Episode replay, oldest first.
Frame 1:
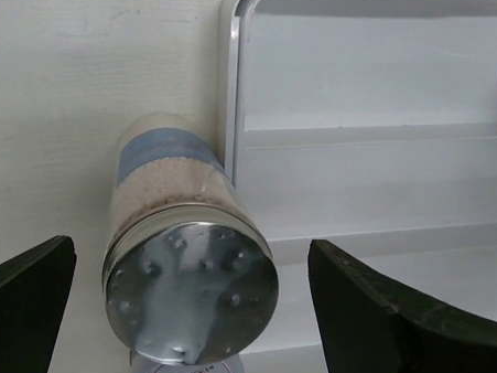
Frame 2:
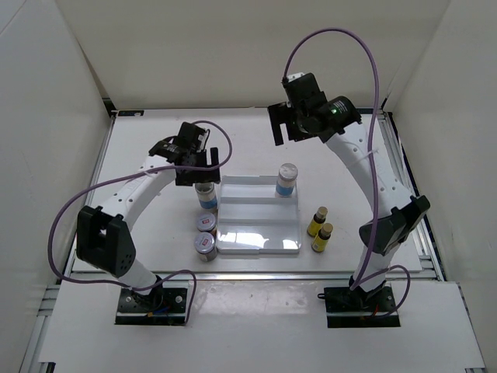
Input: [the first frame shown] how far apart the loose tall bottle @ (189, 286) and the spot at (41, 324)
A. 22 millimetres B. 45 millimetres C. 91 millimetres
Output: B
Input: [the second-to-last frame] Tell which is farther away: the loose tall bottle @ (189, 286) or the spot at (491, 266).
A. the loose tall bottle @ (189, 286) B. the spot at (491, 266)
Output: B
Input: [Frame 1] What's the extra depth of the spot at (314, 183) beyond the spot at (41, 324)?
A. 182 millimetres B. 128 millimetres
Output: A
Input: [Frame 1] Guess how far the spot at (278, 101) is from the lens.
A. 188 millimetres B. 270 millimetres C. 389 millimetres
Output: B
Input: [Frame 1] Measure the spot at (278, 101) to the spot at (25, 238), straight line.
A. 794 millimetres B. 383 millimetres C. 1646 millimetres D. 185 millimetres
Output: D
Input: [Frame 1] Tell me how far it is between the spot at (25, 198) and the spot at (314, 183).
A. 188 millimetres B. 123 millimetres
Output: A
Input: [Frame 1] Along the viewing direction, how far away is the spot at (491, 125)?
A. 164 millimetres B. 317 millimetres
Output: B
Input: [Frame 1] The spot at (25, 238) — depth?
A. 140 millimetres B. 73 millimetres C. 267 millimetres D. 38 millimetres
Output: C
